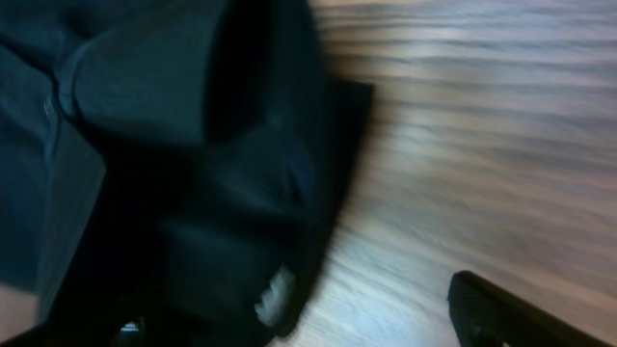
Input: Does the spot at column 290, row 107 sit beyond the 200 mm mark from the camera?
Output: no
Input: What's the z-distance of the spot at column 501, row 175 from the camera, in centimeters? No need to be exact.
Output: 13 cm
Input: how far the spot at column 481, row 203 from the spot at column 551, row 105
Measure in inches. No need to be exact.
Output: 2 in
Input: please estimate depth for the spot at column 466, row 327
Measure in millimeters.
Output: 85 mm
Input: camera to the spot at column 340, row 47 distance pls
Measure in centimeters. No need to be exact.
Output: 15 cm
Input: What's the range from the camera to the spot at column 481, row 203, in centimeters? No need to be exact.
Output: 14 cm
